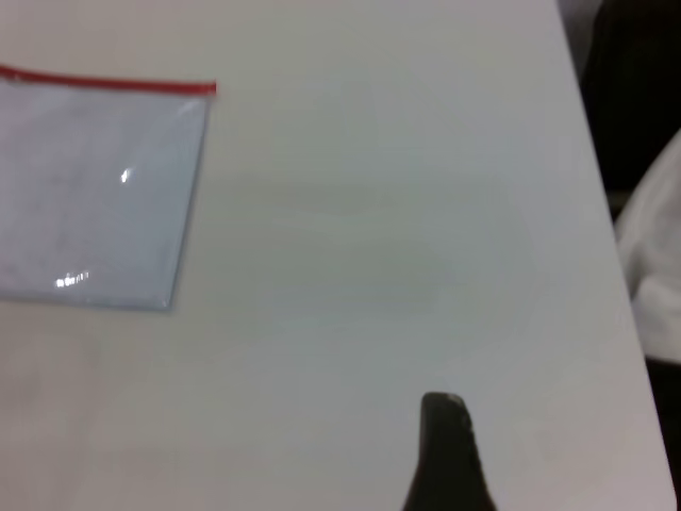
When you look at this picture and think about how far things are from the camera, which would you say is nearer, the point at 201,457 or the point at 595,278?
point at 201,457
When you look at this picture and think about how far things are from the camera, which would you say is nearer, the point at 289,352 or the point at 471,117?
point at 289,352
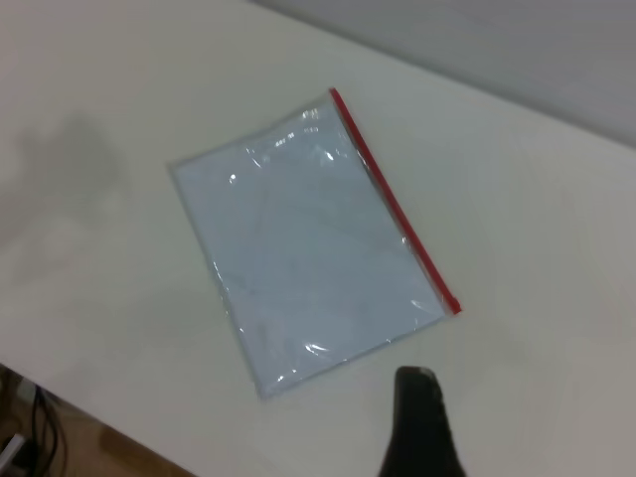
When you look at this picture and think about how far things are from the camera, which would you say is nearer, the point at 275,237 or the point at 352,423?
point at 352,423
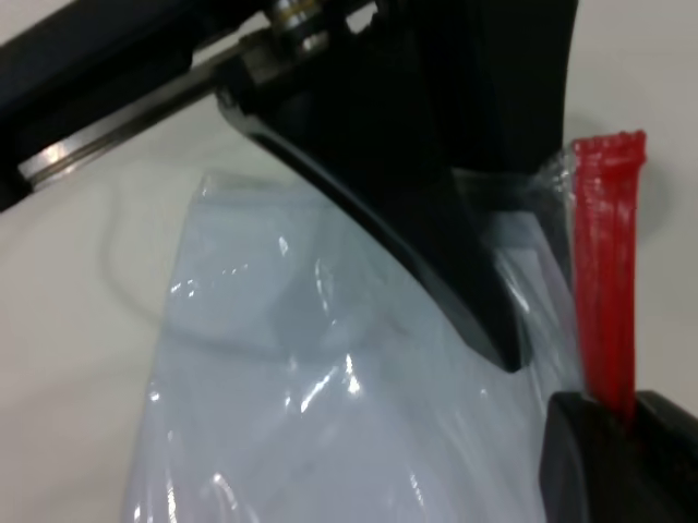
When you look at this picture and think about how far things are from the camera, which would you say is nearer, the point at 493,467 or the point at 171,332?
point at 493,467
